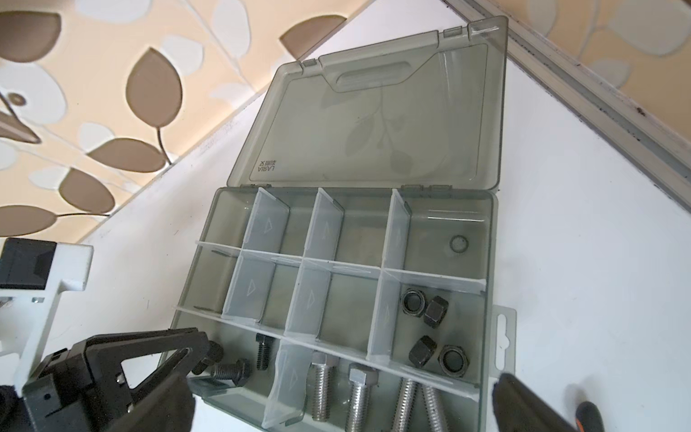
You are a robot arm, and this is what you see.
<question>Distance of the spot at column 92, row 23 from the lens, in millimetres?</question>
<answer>355 mm</answer>
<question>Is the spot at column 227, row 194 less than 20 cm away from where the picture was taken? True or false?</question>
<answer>false</answer>
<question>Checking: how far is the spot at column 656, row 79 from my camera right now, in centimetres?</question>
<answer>27 cm</answer>
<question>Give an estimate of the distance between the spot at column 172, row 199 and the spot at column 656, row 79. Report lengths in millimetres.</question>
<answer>574 mm</answer>
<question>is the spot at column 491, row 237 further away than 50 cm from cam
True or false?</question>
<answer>false</answer>
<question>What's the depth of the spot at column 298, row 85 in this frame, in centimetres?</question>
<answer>42 cm</answer>
